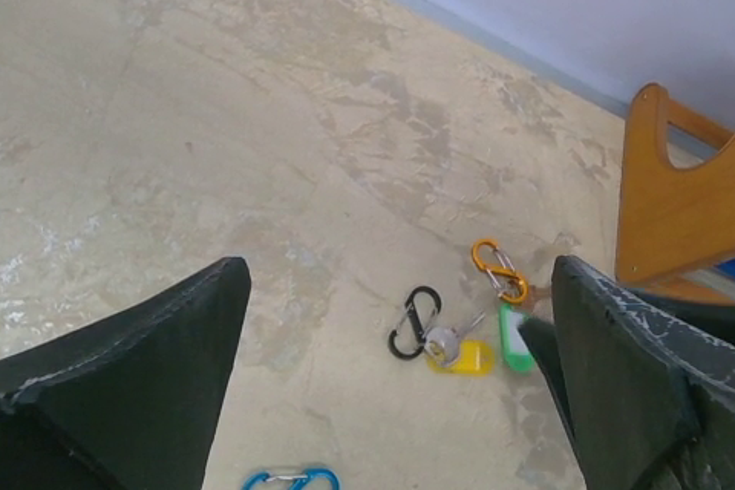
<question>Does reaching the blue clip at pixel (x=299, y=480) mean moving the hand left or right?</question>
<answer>For the blue clip at pixel (x=299, y=480), it's left.</answer>
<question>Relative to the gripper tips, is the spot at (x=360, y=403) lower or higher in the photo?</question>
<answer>The spot at (x=360, y=403) is lower in the photo.</answer>
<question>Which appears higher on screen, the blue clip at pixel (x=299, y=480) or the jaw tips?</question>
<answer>In the photo, the jaw tips appear higher than the blue clip at pixel (x=299, y=480).</answer>
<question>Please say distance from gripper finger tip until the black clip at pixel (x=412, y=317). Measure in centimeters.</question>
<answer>About 24.0 centimeters from the black clip at pixel (x=412, y=317).</answer>
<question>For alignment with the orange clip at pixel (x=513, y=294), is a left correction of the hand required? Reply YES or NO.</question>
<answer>NO</answer>
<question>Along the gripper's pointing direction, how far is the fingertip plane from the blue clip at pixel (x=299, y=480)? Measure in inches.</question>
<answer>0.4 inches more.</answer>
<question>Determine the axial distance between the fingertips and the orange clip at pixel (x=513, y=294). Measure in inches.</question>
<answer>About 5.3 inches along the axis.</answer>
